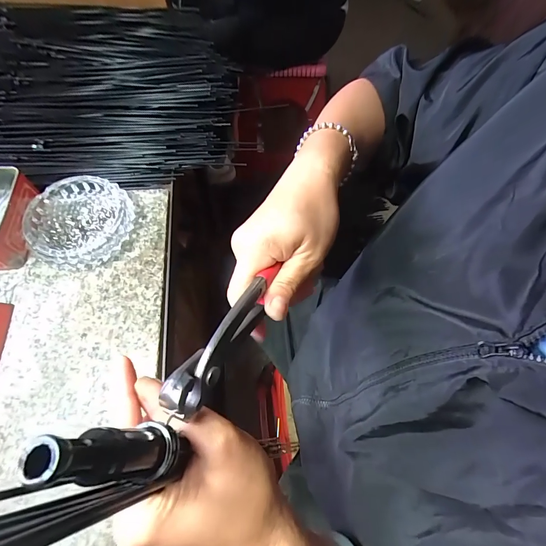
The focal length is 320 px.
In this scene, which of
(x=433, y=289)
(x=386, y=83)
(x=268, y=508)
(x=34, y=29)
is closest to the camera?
(x=268, y=508)

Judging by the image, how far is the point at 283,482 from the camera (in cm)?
44.3

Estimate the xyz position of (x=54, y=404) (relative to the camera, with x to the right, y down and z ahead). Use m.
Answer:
(-0.219, 0.132, 0.321)

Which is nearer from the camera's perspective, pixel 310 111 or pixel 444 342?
pixel 444 342

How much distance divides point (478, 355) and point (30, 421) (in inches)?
15.50

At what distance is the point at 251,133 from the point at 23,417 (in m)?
1.23

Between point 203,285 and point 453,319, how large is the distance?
3.146 ft

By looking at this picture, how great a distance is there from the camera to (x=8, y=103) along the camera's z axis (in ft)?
1.50

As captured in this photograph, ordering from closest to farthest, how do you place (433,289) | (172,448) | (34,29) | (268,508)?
(172,448)
(268,508)
(433,289)
(34,29)

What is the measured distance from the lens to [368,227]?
138.7 cm

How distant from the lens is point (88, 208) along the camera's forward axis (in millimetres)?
417

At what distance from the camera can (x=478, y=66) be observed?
0.26 metres

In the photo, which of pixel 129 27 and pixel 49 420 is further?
pixel 129 27

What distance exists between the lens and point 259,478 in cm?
16.4

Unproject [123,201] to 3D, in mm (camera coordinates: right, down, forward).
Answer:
(-191, -91, 406)

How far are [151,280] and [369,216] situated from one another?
1.17 m

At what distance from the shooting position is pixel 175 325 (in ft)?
3.48

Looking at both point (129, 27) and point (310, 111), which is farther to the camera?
point (310, 111)

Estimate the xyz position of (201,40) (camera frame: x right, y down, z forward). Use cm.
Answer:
(-11.7, -38.1, 52.2)

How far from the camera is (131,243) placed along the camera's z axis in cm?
40.7

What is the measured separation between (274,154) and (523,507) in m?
1.48

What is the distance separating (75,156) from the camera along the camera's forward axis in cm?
44.3

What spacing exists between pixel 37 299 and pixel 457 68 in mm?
486
